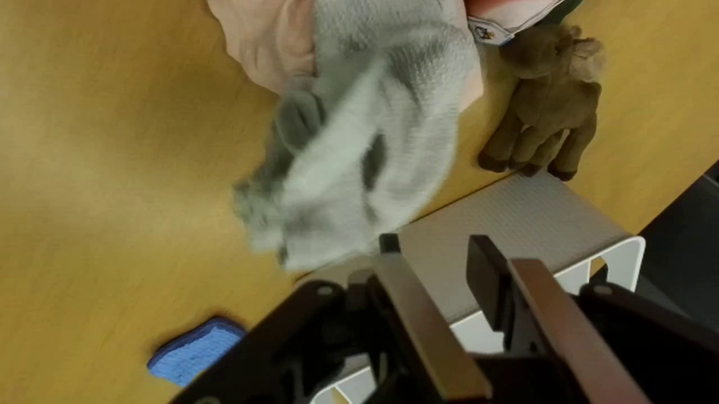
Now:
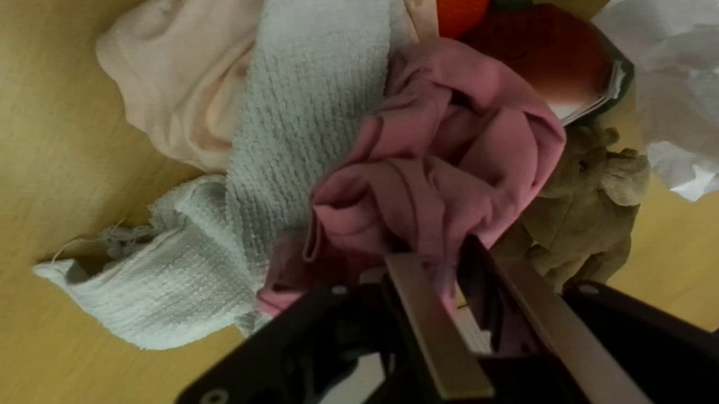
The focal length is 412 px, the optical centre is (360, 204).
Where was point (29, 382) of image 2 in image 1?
[141, 293]
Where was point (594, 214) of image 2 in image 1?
[568, 92]
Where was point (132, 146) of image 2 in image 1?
[221, 74]
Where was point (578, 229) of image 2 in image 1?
[557, 106]
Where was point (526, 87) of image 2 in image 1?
out of view
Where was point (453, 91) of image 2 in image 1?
out of view
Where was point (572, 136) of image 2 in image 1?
[546, 29]
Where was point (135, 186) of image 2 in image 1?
[222, 108]
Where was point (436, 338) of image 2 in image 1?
on the gripper
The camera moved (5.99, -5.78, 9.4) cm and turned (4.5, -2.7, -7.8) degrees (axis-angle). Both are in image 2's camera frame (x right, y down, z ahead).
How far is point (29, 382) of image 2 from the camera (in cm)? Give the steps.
Match in image 1: (141, 293)
Lens distortion: small
With the camera's turn undone = (141, 293) rotated by (-4.5, 2.7, 7.8) degrees = (150, 295)
Disparity in x = 150 - 29 = 121 px
Pixels from centre = 150 - 360 = -210 px
Depth = (focal length * move right - pixels from centre * move ahead) / disparity = (412 * 5.99 - (-210) * 9.4) / 121 = (2467.88 - (-1974)) / 121 = 4441.88 / 121 = 36.7 cm
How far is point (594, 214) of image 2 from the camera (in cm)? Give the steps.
Match in image 1: (568, 92)
Lens distortion: small
With the camera's turn undone = (568, 92) rotated by (-4.5, 2.7, 7.8) degrees = (601, 154)
Disparity in y = 154 - 214 = -60 px
Pixels from centre = 154 - 204 = -50 px
Depth = (focal length * move down - pixels from centre * move ahead) / disparity = (412 * (-5.78) - (-50) * 9.4) / (-60) = (-2381.36 - (-470)) / (-60) = -1911.36 / (-60) = 31.9 cm
